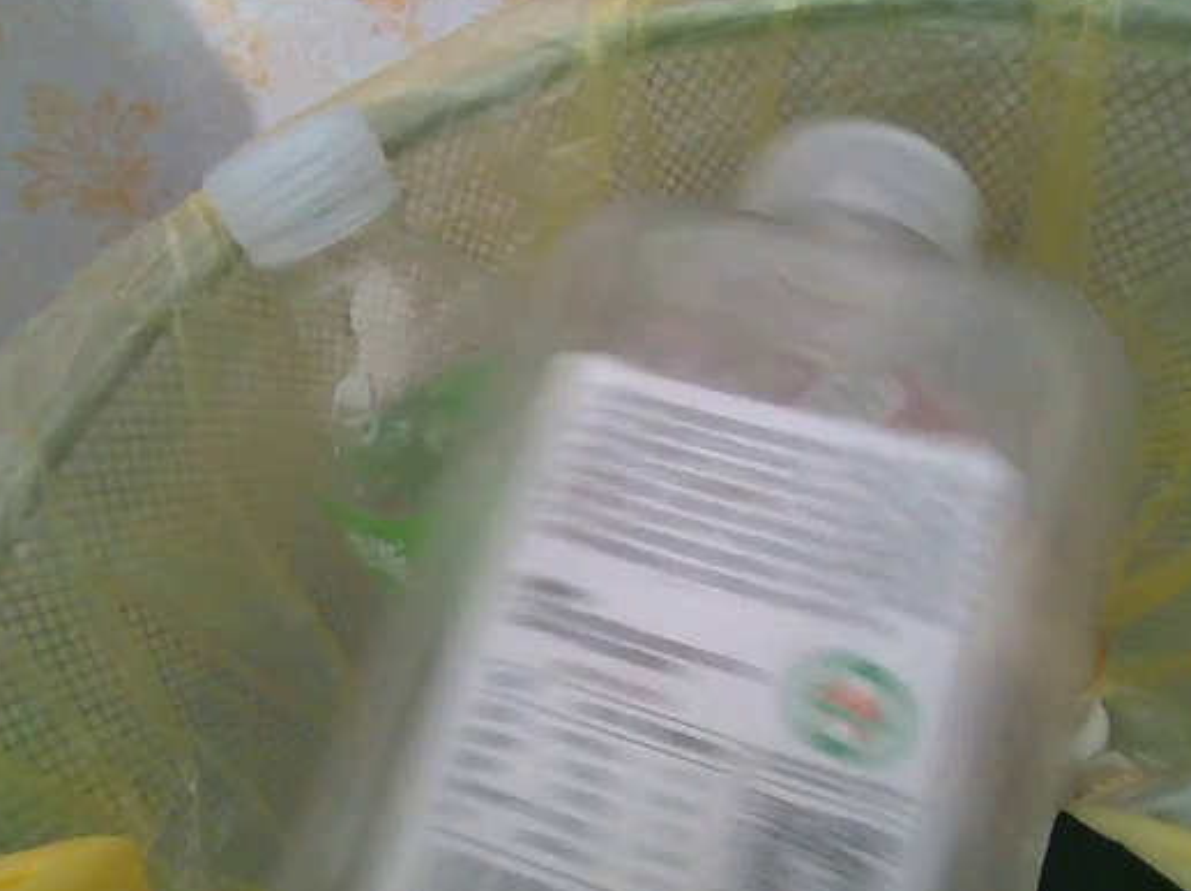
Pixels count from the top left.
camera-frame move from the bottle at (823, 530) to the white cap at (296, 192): 8.1 centimeters left, 5.9 centimeters up and 3.8 centimeters forward
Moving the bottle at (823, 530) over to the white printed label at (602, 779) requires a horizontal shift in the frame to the left.
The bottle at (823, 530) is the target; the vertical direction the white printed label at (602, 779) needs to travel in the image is up.
